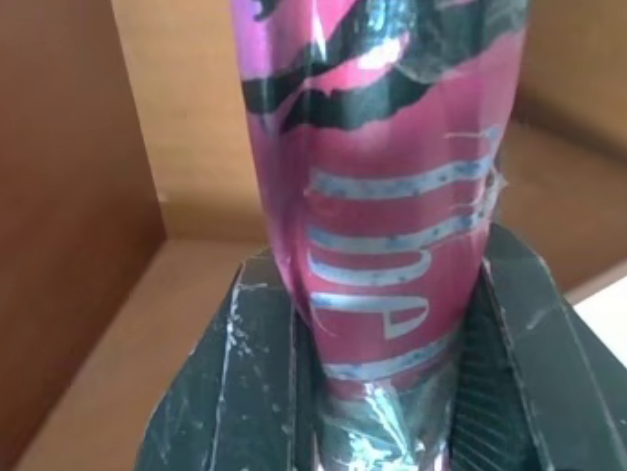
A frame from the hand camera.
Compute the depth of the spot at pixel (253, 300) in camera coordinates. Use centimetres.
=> 7.4 cm.
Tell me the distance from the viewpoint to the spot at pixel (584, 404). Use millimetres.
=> 62 mm.
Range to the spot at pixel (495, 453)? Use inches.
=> 2.6 in.
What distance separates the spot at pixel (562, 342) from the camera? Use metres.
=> 0.067 m.
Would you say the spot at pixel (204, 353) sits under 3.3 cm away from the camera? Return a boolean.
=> False
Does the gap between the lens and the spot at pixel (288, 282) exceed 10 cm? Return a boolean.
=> False
